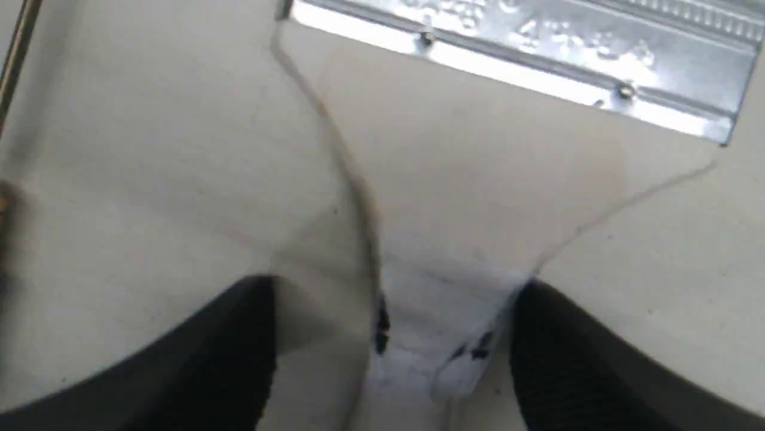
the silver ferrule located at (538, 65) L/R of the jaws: right
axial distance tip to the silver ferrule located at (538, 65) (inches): 0.4
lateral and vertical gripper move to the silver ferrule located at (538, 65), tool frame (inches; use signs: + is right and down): [1.2, -2.2]
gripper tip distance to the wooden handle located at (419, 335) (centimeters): 0.8
